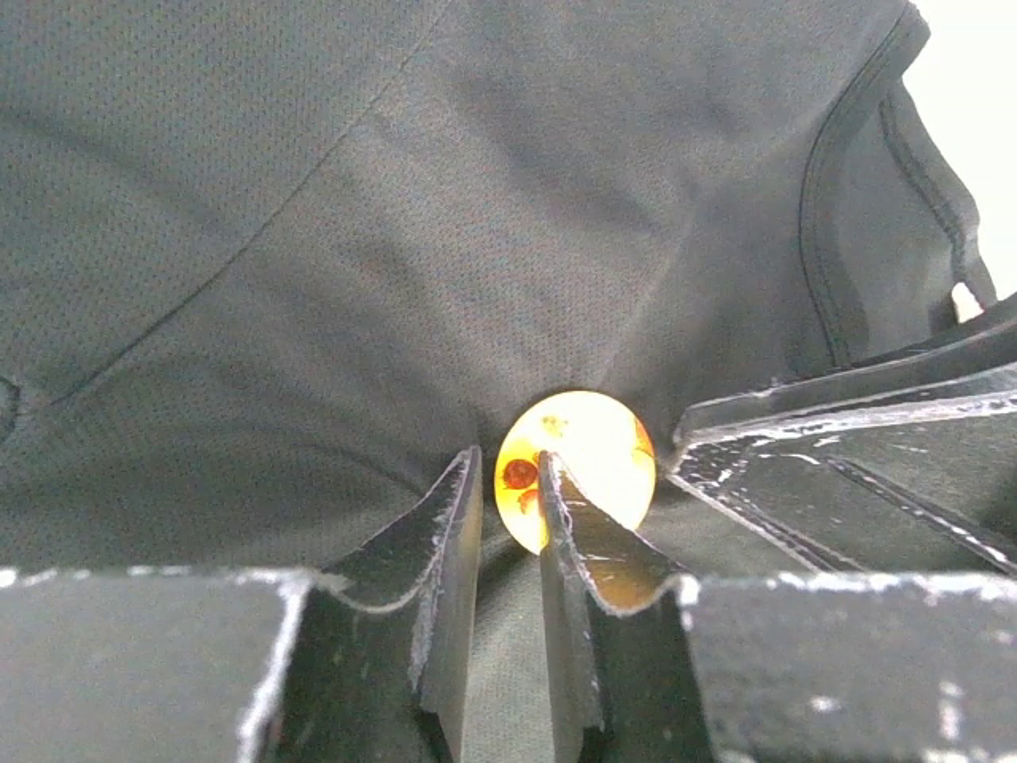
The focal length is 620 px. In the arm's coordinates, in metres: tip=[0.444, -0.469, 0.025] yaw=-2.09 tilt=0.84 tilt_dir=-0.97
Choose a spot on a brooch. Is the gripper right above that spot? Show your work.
Brooch: at (603, 450)
Where the gripper would land: (499, 456)
Offset right in the picture ≈ 0.029 m
Offset up in the picture ≈ -0.002 m
Picture right, in the arm's axes = (cos(yaw), sin(yaw)) = (cos(-2.09), sin(-2.09)) = (-0.496, -0.868)
Picture up, in the arm's axes = (-sin(yaw), cos(yaw)) = (0.868, -0.496)
Move = offset right · picture right + offset up · picture up = 0.029 · (-0.496, -0.868) + (-0.002) · (0.868, -0.496) = (-0.016, -0.024) m
New position = tip + move = (0.444, -0.469) + (-0.016, -0.024) = (0.428, -0.493) m
Length of the move = √((-0.016)² + (-0.024)²) = 0.029 m
Lined up (within 0.02 m)? 0.029 ≥ 0.02, so no
